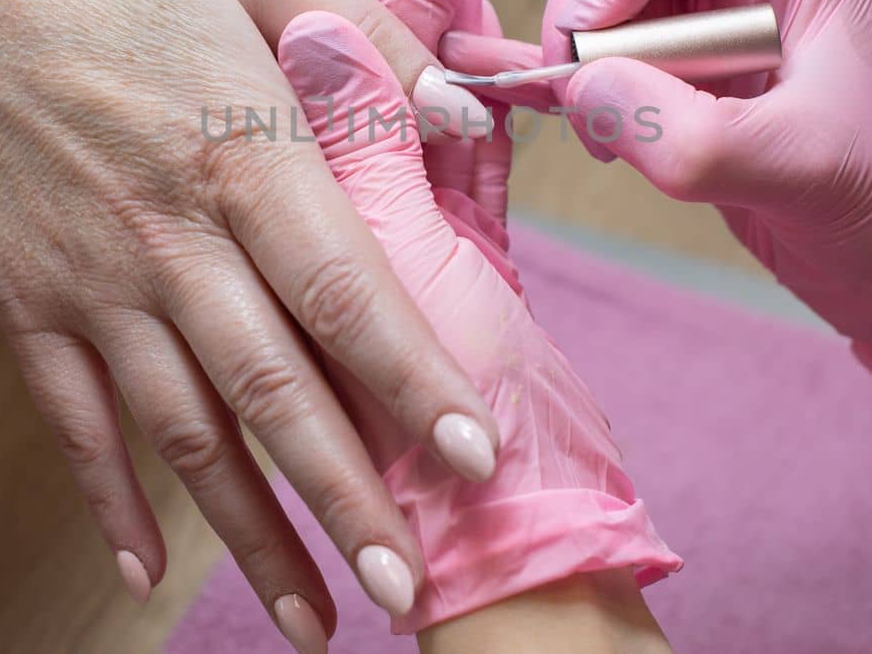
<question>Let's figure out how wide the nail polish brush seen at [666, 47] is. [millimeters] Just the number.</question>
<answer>15</answer>
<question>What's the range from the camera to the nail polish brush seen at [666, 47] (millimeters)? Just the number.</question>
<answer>503</answer>
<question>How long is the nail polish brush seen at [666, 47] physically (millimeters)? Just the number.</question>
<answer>90</answer>
